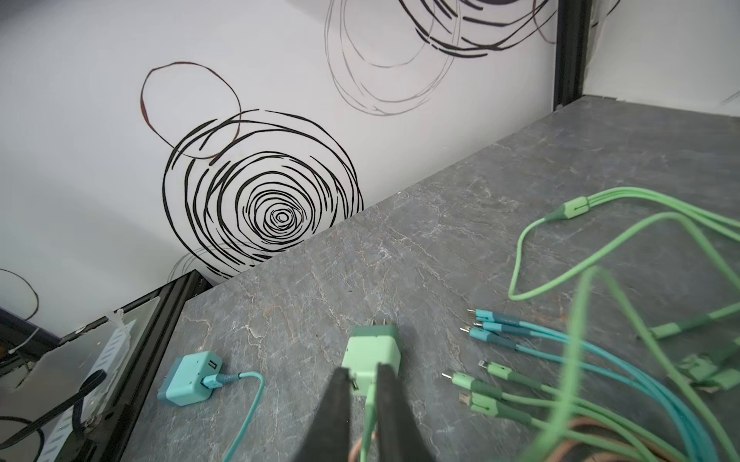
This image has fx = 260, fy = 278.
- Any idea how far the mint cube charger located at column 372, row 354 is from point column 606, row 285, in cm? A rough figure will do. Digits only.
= 19
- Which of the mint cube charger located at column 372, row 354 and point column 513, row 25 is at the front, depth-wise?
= mint cube charger located at column 372, row 354
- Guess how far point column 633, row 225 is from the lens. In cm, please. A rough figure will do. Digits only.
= 23
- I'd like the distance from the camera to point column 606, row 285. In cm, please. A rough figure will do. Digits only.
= 20
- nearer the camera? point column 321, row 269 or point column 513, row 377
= point column 513, row 377
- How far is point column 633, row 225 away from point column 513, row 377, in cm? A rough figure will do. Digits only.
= 17
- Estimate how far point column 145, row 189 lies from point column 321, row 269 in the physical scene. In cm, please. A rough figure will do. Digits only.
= 30
